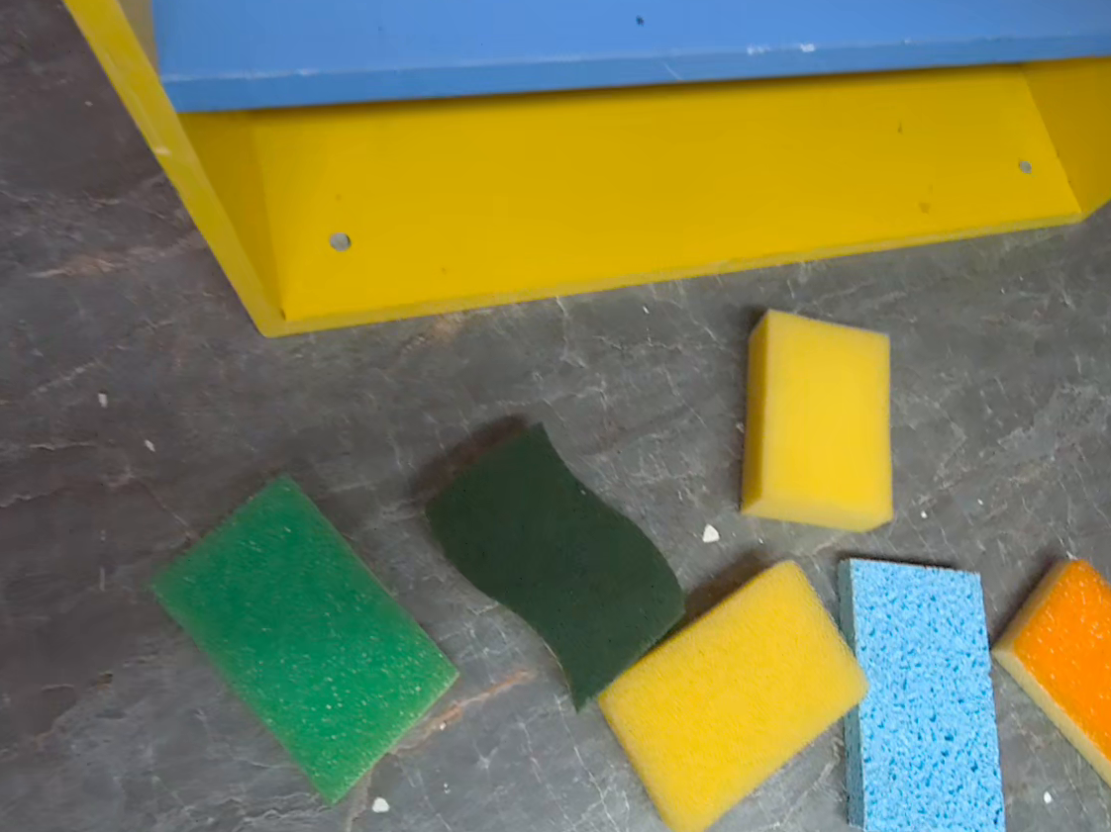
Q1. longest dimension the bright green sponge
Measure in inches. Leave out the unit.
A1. 4.4

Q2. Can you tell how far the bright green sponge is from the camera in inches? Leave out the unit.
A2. 10.9

